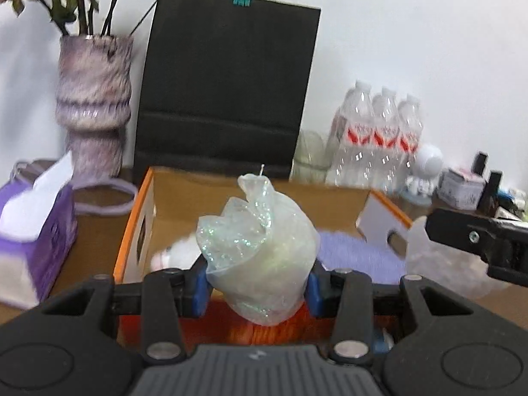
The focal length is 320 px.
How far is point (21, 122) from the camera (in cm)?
53.1
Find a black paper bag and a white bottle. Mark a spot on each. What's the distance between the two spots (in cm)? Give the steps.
Black paper bag: at (221, 103), depth: about 48.2 cm
White bottle: at (352, 162), depth: about 62.9 cm
Gap across the image: about 25.9 cm
Depth gap = 62.9 - 48.2 = 14.7 cm
Straight-line distance = sqrt(gap across the image^2 + depth gap^2) = sqrt(25.9^2 + 14.7^2) = 29.8 cm
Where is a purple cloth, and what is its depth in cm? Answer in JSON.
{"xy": [340, 249], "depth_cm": 39.0}
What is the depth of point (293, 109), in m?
0.492
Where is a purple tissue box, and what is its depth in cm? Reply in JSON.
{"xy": [4, 270], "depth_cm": 20.7}
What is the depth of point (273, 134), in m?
0.506
